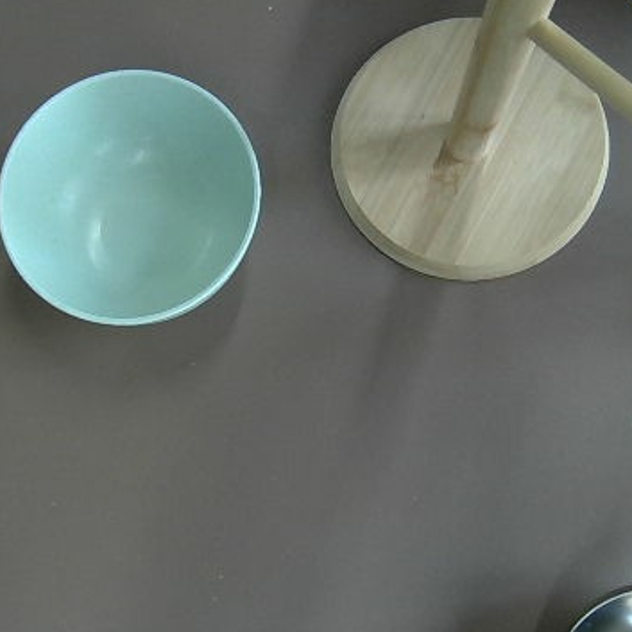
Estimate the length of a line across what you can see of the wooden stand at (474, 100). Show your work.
Real span ≈ 14.4 cm
Opposite edges: (421, 28), (572, 234)
Span in pixels = sqrt((572 - 421)^2 + (234 - 28)^2) = 255 px
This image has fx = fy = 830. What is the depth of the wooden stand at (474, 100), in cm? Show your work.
Distance from the camera = focal length * real span / span in pixels = 830 * 14.4 / 255 = 46.9 cm
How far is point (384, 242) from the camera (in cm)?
45.3
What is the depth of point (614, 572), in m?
0.42
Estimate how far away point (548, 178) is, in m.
0.45
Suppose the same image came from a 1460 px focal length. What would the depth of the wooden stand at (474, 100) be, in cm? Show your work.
Distance from the camera = focal length * real span / span in pixels = 1460 * 14.4 / 255 = 82.4 cm
